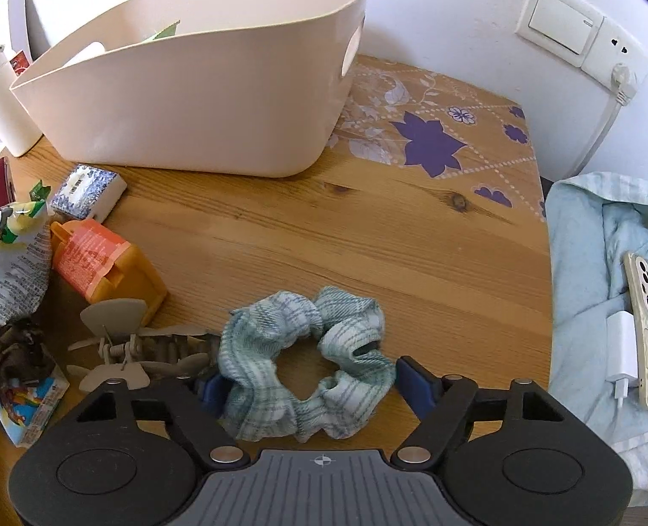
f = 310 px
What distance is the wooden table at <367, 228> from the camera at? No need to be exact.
0.21 metres
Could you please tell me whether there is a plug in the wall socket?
Yes, there is.
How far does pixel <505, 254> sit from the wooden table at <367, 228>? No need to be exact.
0.10 metres
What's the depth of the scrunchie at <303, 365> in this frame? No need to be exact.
0.16 metres
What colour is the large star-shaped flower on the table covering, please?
It is purple.
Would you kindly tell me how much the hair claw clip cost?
I'm afraid the photo can't show how much the hair claw clip cost.
